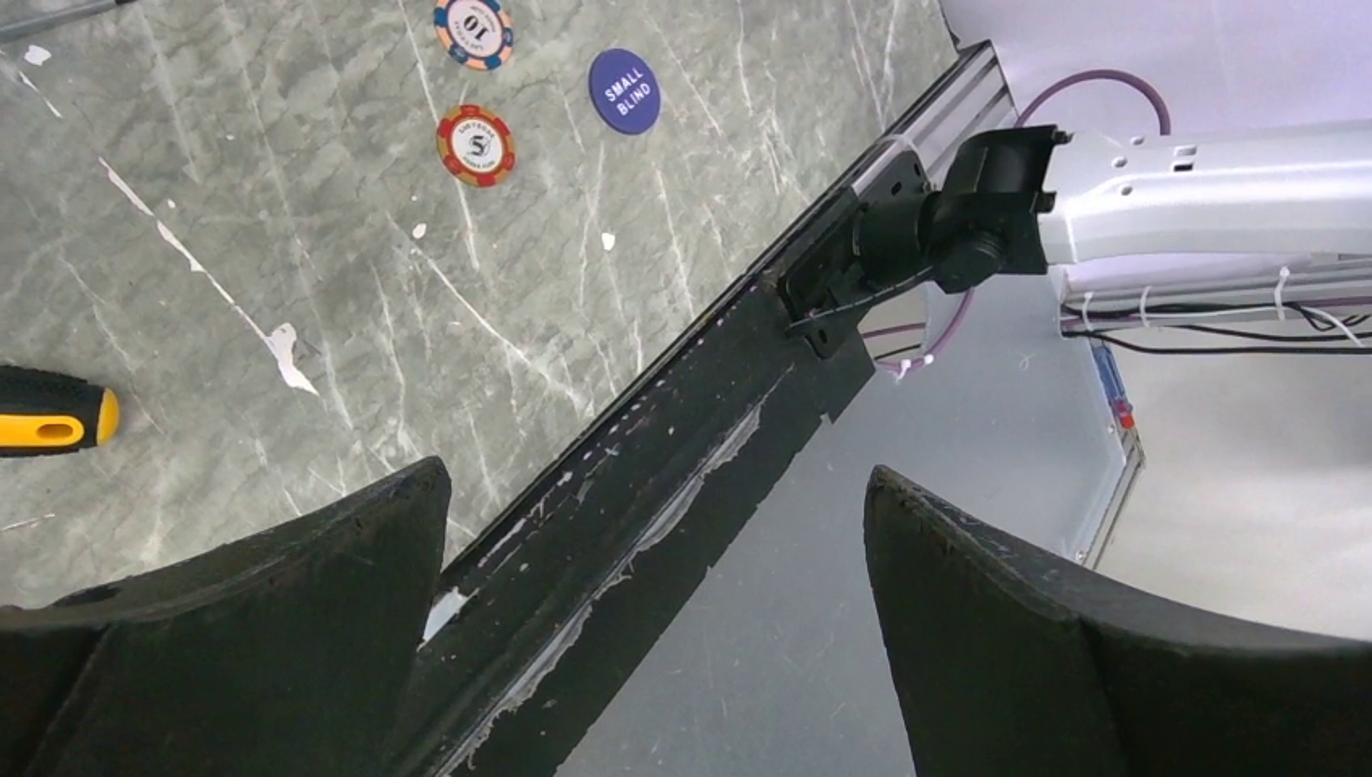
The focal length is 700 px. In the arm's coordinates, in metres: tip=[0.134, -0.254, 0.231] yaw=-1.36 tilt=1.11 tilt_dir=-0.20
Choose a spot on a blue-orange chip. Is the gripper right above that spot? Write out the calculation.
Blue-orange chip: pixel (470, 31)
Going straight down, the gripper lands at: (370, 454)
Gap right in the image ≈ 0.034 m
Gap up in the image ≈ 0.211 m
Image right, in the arm's axes = (cos(yaw), sin(yaw)) = (cos(-1.36), sin(-1.36)) = (0.209, -0.978)
Image up, in the arm's axes = (-sin(yaw), cos(yaw)) = (0.978, 0.209)
Move = gap right * image right + gap up * image up = 0.034 * (0.209, -0.978) + 0.211 * (0.978, 0.209) = (0.213, 0.011) m
Goal = tip + move = (0.134, -0.254) + (0.213, 0.011) = (0.347, -0.243) m
Distance to move = sqrt(0.213^2 + 0.011^2) = 0.213 m
Lined up (within 0.02 m)? 0.213 >= 0.02, so no
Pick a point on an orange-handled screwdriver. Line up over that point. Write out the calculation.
Orange-handled screwdriver: pixel (59, 411)
Going straight down, the gripper lands at: (370, 454)
Gap right in the image ≈ -0.107 m
Gap up in the image ≈ 0.015 m
Image right, in the arm's axes = (cos(yaw), sin(yaw)) = (cos(-1.36), sin(-1.36)) = (0.209, -0.978)
Image up, in the arm's axes = (-sin(yaw), cos(yaw)) = (0.978, 0.209)
Move = gap right * image right + gap up * image up = -0.107 * (0.209, -0.978) + 0.015 * (0.978, 0.209) = (-0.008, 0.108) m
Goal = tip + move = (0.134, -0.254) + (-0.008, 0.108) = (0.126, -0.146) m
Distance to move = sqrt((-0.008)^2 + 0.108^2) = 0.108 m
Lined up already (within 0.02 m)? 0.108 >= 0.02, so no
